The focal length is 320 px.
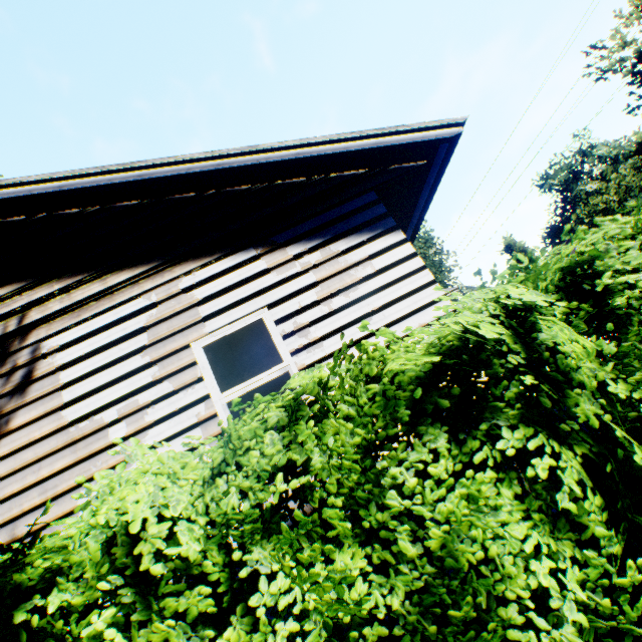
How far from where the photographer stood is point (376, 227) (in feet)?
14.4

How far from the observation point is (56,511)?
3461 mm

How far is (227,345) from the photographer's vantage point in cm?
643

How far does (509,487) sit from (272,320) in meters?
2.91

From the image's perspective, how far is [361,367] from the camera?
215cm

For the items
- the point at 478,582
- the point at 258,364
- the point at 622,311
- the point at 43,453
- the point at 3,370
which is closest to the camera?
the point at 478,582

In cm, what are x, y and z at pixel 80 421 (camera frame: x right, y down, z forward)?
(-280, 117, 374)

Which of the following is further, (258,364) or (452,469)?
(258,364)

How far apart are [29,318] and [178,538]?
3.98 metres

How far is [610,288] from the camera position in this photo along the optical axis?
7.32 ft

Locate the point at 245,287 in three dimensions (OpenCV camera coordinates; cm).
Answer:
(-99, -44, 419)

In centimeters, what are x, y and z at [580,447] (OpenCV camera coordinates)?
(158, 77, 196)

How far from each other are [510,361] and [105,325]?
4456 mm

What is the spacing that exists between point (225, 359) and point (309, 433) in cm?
572

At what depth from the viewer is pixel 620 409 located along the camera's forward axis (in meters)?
2.17

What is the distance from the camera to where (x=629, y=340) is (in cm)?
218

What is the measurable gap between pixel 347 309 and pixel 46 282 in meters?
4.05

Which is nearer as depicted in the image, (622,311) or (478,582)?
(478,582)

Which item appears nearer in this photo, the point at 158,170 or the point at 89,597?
the point at 89,597

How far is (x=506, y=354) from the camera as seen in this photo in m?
2.15

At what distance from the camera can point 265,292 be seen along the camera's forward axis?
4156 millimetres

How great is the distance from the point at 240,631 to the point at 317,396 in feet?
4.34

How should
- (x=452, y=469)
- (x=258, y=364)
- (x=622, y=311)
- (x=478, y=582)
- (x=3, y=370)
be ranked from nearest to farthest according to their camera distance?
(x=478, y=582) → (x=452, y=469) → (x=622, y=311) → (x=3, y=370) → (x=258, y=364)
